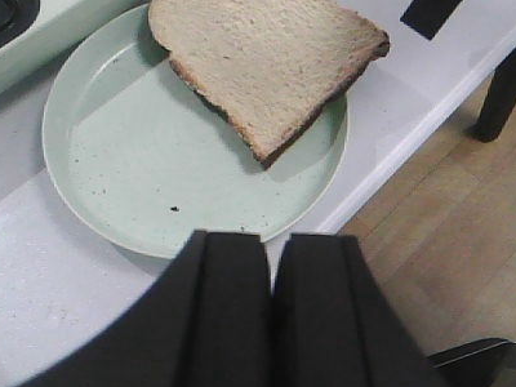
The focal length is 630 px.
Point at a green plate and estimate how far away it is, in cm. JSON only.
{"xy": [143, 163], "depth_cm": 38.8}
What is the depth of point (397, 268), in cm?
115.8
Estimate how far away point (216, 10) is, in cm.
40.4
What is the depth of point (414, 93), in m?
0.418
